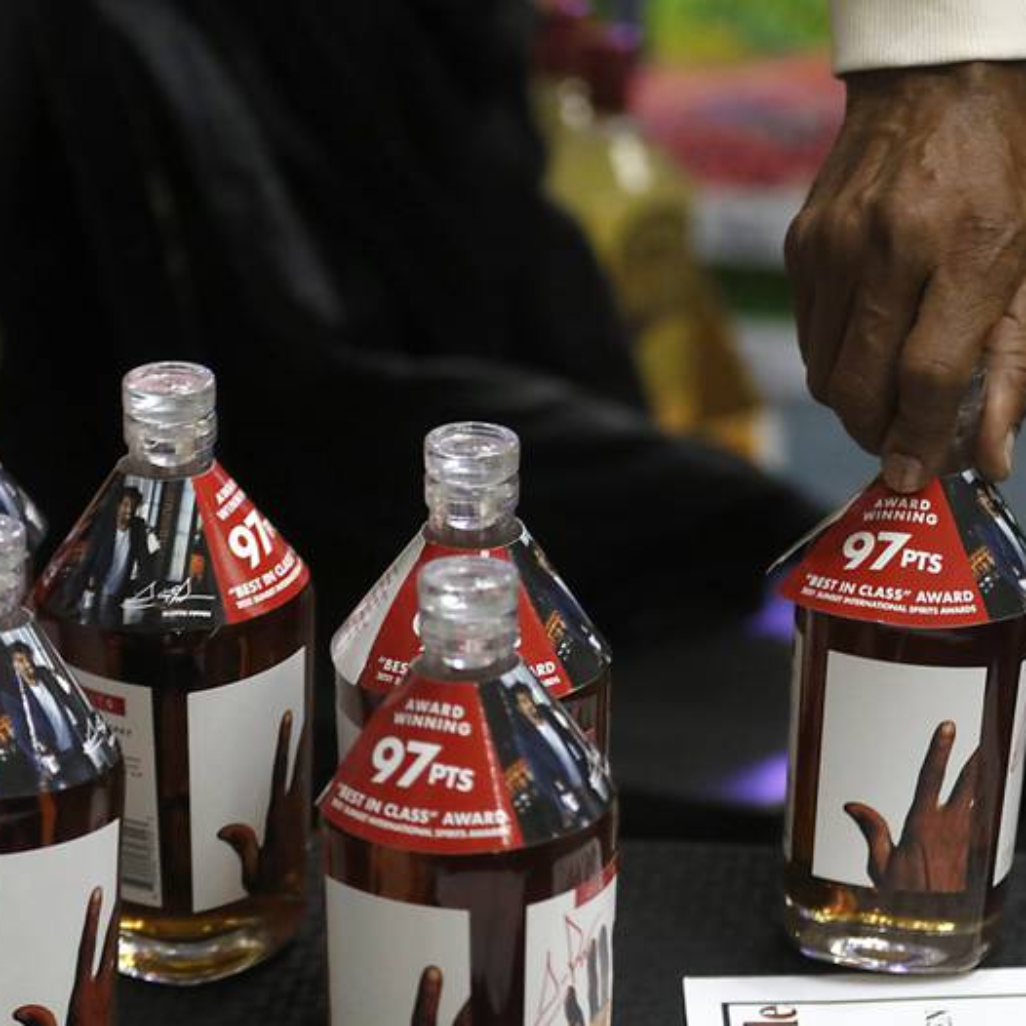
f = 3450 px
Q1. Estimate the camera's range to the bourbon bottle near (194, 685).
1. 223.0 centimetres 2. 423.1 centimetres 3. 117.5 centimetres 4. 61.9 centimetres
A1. 3. 117.5 centimetres

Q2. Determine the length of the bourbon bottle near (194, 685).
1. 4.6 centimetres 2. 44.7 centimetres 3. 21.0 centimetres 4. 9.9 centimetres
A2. 3. 21.0 centimetres

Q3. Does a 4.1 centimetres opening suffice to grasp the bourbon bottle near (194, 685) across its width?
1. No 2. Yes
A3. 1. No

